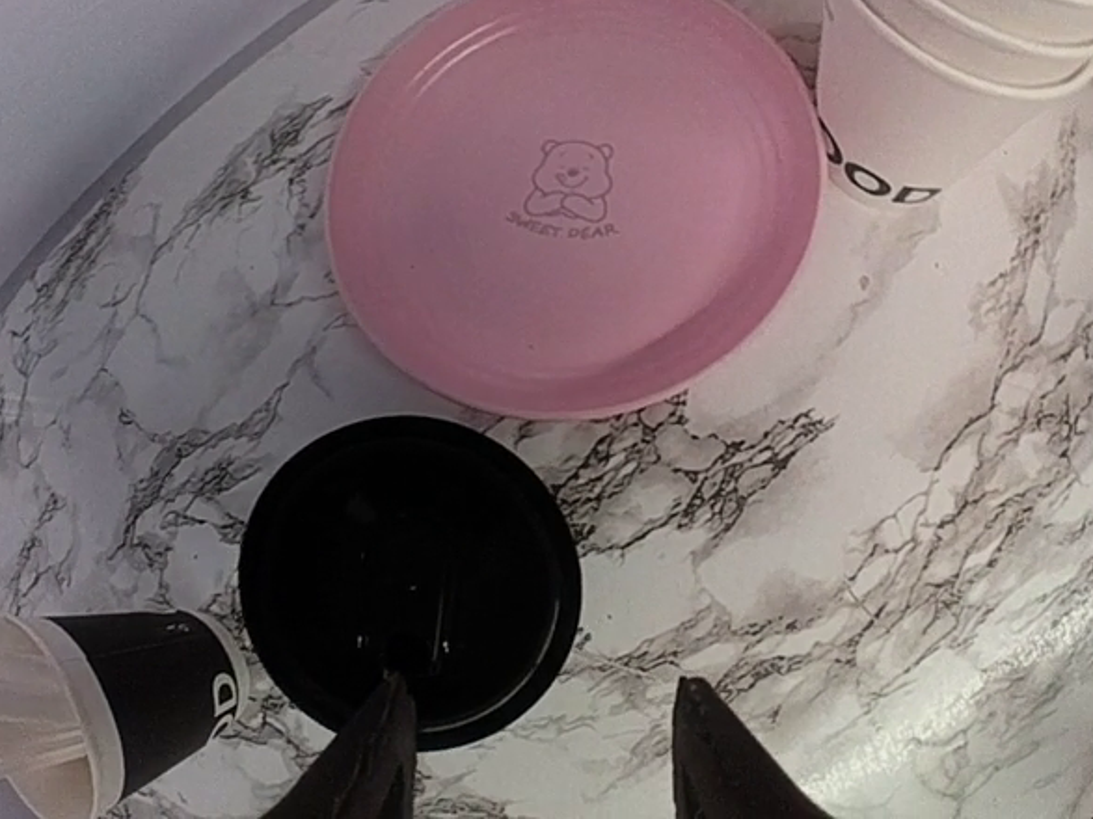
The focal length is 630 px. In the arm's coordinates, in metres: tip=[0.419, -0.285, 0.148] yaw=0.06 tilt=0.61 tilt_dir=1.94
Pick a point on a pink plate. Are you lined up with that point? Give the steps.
Pink plate: at (574, 188)
Spot straight below the gripper: (620, 579)
Error right in the picture ~ -0.013 m
Error up in the picture ~ 0.153 m
Picture right, in the arm's axes = (cos(yaw), sin(yaw)) = (cos(0.06), sin(0.06)) = (0.998, 0.060)
Picture up, in the arm's axes = (-sin(yaw), cos(yaw)) = (-0.060, 0.998)
Move = error right * picture right + error up * picture up = -0.013 * (0.998, 0.060) + 0.153 * (-0.060, 0.998) = (-0.022, 0.152) m
Target = tip + move = (0.419, -0.285) + (-0.022, 0.152) = (0.397, -0.133) m
Length of the move = sqrt((-0.022)**2 + 0.152**2) = 0.154 m
Lined up (within 0.02 m)? 0.154 >= 0.02, so no
